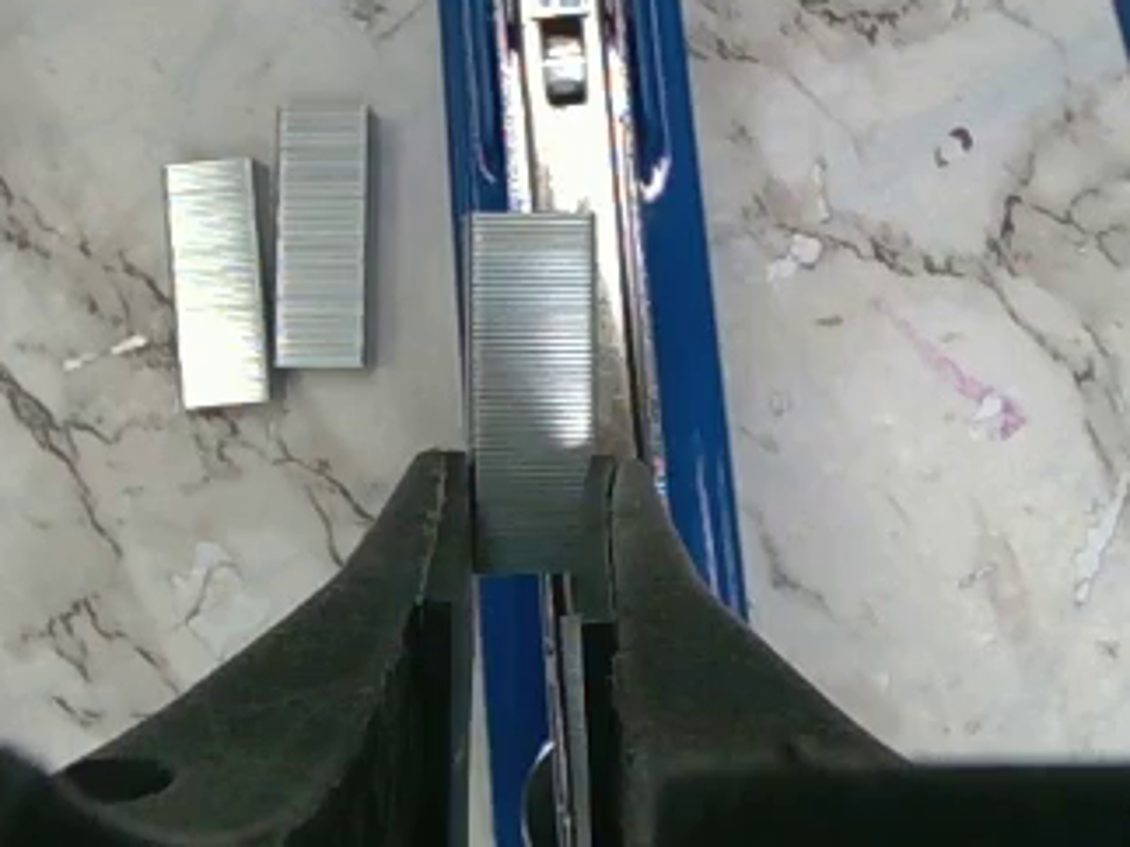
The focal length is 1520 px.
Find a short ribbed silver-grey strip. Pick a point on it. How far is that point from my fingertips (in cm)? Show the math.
Where the fingertips would meet: pixel (546, 488), depth ≈ 14.9 cm
Short ribbed silver-grey strip: pixel (316, 190), depth ≈ 20.5 cm
Ahead = object depth − fingertip depth = 20.5 − 14.9 = 5.6 cm
Right of the fingertips ≈ -3.3 cm
Down from the fingertips ≈ -3.3 cm
Distance = √(ahead² + right² + down²) = √(5.6² + (-3.3)² + (-3.3)²) = 7.3 cm
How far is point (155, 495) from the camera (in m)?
0.21
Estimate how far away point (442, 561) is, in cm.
11.2
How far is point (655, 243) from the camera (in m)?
0.19
